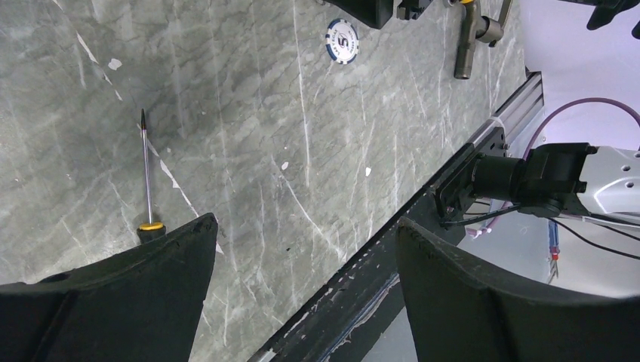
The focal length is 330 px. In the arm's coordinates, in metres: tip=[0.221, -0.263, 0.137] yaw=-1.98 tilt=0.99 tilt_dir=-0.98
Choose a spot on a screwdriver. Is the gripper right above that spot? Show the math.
Screwdriver: at (152, 230)
Where the gripper would land: (205, 191)
Error right in the picture ~ -0.041 m
Error up in the picture ~ -0.021 m
Picture right, in the arm's axes = (cos(yaw), sin(yaw)) = (cos(-1.98), sin(-1.98)) = (-0.398, -0.917)
Picture up, in the arm's axes = (-sin(yaw), cos(yaw)) = (0.917, -0.398)
Move = error right * picture right + error up * picture up = -0.041 * (-0.398, -0.917) + (-0.021) * (0.917, -0.398) = (-0.003, 0.046) m
New position = tip + move = (0.221, -0.263) + (-0.003, 0.046) = (0.218, -0.217) m
Distance to move = sqrt((-0.003)**2 + 0.046**2) = 0.046 m
Lined up (within 0.02 m)? 0.046 >= 0.02, so no
